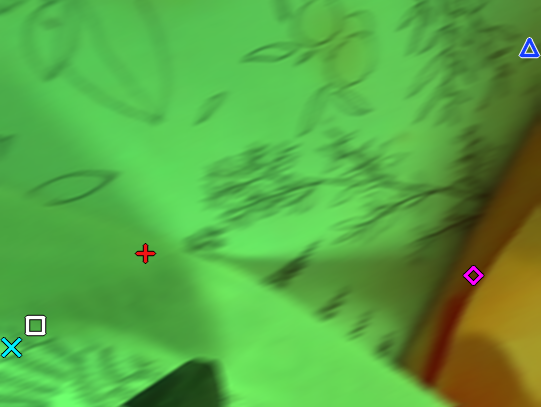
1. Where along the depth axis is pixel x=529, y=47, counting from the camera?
15.2 centimetres, roughly.
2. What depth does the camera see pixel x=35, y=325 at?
Roughly 14.0 centimetres from the viewpoint.
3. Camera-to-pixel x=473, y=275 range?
It's about 16.7 centimetres away.
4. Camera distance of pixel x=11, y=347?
Somewhere near 14.0 centimetres.
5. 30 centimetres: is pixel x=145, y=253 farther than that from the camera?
nope
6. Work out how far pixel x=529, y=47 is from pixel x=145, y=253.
Roughly 8.3 centimetres in a straight line.
